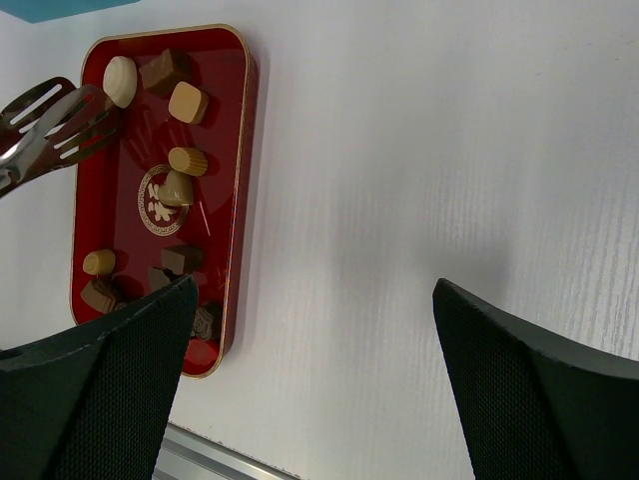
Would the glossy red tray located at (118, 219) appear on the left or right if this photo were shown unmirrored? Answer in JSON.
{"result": "left"}
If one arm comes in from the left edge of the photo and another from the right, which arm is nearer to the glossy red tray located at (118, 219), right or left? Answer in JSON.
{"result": "left"}
